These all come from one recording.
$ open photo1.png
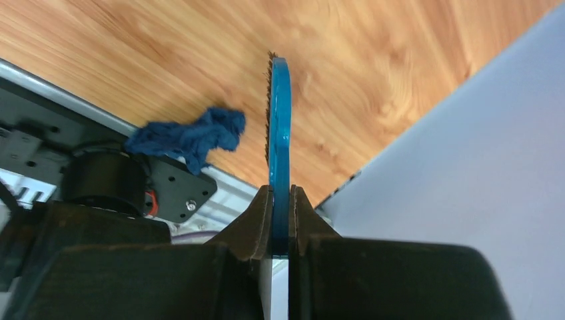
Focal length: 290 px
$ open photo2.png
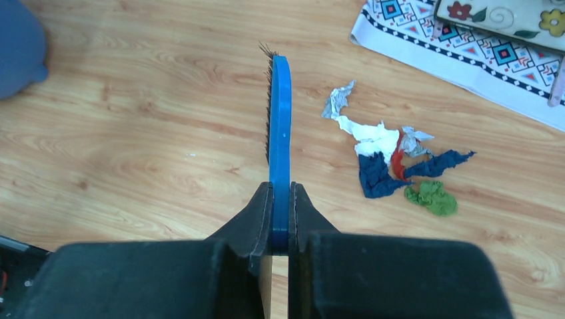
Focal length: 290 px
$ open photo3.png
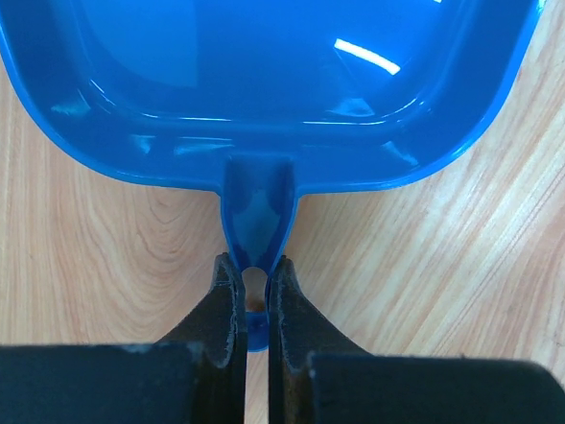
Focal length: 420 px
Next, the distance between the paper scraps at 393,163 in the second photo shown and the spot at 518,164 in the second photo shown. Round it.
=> approx. 18 cm
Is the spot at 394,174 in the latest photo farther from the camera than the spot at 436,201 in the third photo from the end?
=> nope
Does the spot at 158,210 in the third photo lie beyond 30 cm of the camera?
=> nope
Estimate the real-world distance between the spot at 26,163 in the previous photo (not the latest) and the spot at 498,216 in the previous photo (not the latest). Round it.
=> approx. 77 cm
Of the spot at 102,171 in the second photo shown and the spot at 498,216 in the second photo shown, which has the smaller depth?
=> the spot at 498,216 in the second photo shown
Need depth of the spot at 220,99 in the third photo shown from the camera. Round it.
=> approx. 13 cm
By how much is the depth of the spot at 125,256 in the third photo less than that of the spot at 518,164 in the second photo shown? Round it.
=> 25 cm
